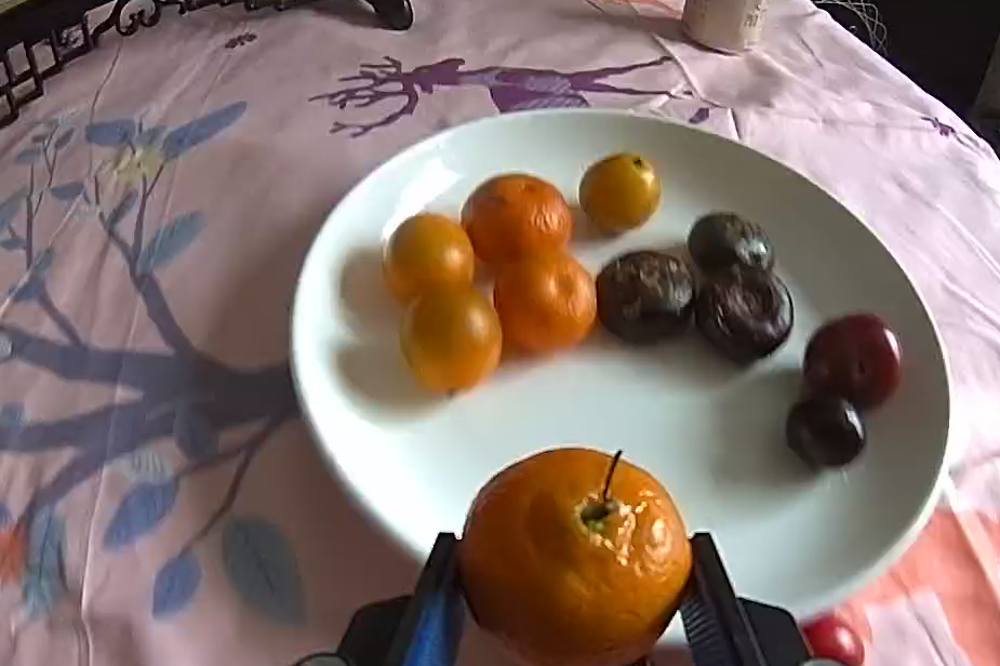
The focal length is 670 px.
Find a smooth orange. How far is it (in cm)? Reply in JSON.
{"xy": [573, 569], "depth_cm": 9.6}
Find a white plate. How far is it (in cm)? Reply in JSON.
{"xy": [801, 540], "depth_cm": 21.4}
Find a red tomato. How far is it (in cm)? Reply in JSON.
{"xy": [831, 637], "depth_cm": 17.9}
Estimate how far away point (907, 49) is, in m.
1.19
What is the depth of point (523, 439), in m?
0.23
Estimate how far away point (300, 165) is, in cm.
30.7
